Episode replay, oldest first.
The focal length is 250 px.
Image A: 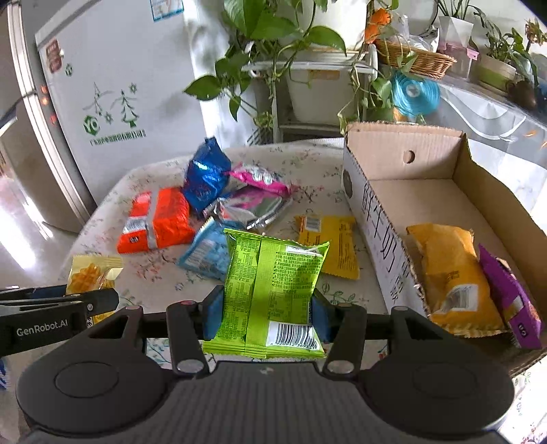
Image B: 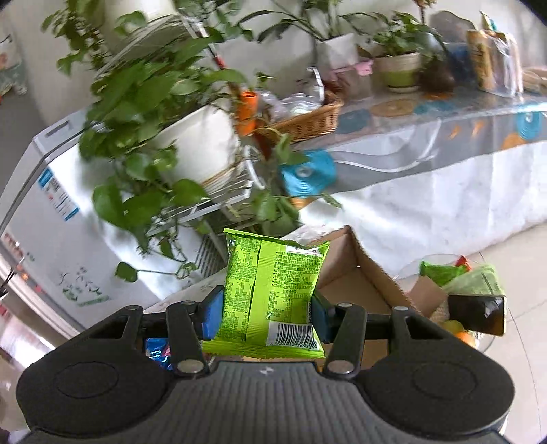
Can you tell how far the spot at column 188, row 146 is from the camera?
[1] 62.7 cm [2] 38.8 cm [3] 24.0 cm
[2] 38.8 cm
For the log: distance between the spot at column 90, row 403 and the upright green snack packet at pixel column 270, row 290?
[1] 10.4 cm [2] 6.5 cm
[1] 10.4 cm
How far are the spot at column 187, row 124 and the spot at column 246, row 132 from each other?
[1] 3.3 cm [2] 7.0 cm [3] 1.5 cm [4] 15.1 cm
[4] 15.1 cm
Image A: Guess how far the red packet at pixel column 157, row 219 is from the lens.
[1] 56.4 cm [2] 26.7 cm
[2] 26.7 cm
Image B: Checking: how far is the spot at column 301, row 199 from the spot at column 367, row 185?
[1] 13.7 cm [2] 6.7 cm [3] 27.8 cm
[1] 13.7 cm
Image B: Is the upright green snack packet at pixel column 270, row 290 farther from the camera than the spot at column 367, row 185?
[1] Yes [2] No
[2] No
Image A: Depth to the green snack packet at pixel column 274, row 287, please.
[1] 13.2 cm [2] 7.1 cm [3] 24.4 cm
[1] 13.2 cm
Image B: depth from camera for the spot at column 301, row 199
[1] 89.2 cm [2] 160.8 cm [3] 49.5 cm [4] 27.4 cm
[3] 49.5 cm
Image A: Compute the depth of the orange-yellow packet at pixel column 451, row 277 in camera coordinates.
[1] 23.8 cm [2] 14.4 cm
[2] 14.4 cm
